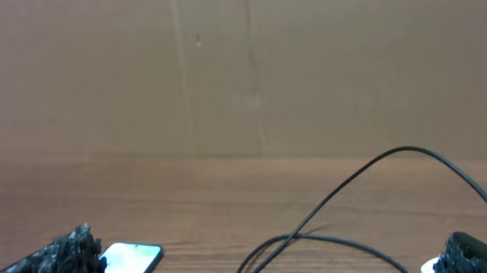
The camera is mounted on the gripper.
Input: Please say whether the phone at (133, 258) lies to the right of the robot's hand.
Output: no
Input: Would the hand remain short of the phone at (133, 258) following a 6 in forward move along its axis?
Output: yes
